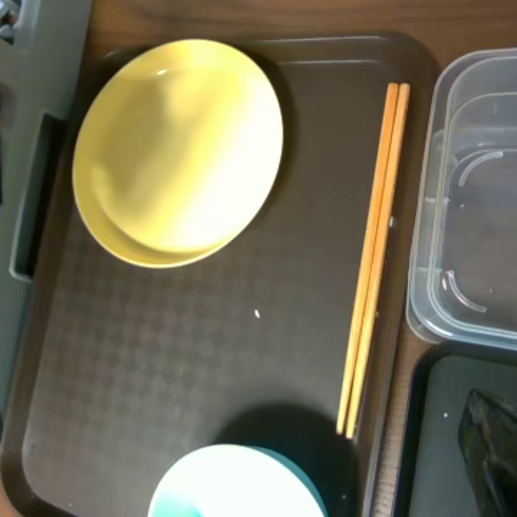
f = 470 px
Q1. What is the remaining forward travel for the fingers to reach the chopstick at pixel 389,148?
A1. 10 inches

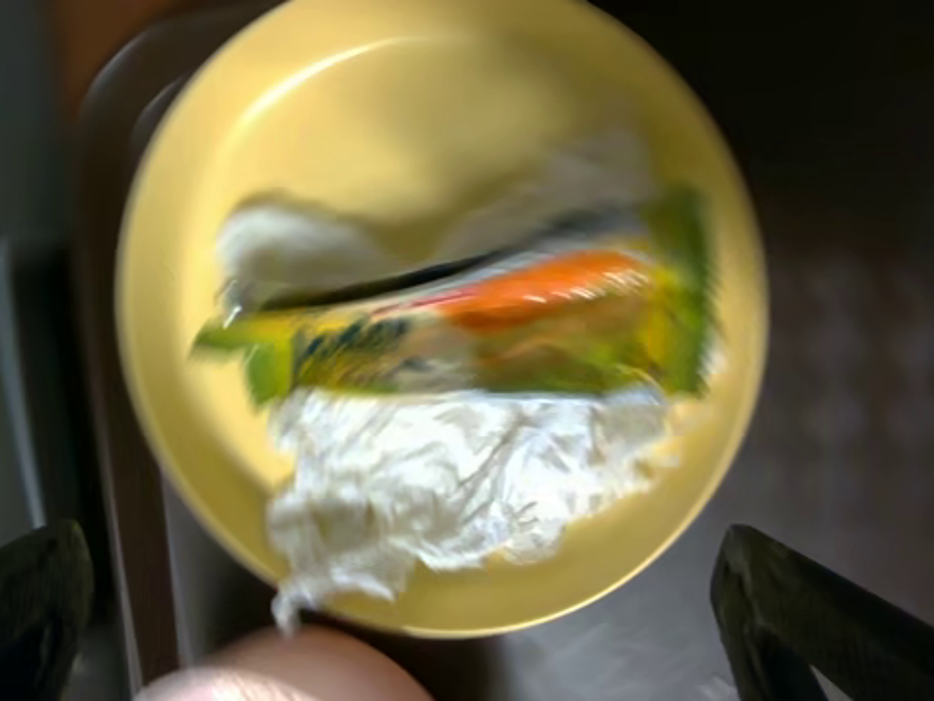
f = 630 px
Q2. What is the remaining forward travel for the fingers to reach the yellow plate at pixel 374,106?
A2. 5 inches

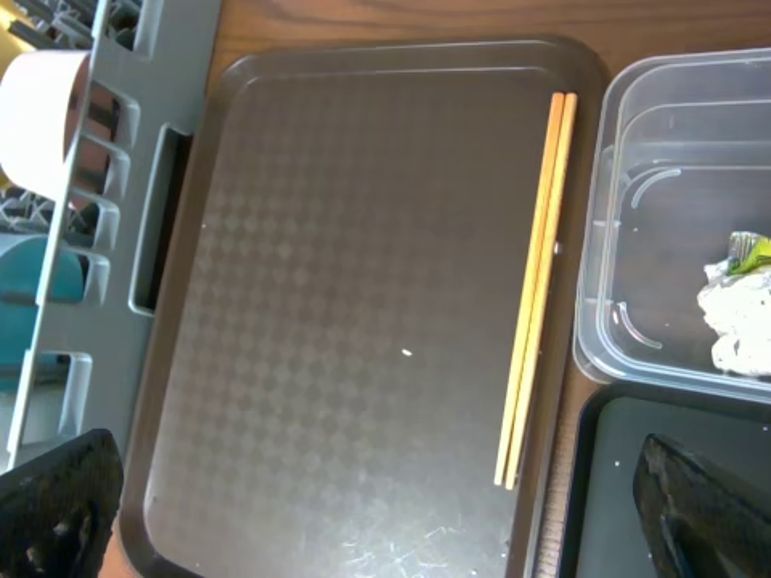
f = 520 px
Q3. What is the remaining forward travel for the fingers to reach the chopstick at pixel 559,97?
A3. 11 inches

